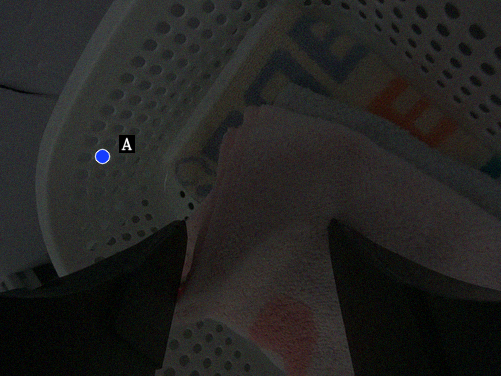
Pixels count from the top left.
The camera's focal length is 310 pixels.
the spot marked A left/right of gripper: left
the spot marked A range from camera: 20.5 cm
